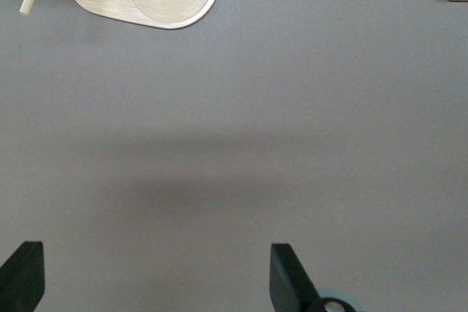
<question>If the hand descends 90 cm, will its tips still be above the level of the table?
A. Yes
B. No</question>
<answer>B</answer>
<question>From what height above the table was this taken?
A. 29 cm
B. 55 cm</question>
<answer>B</answer>
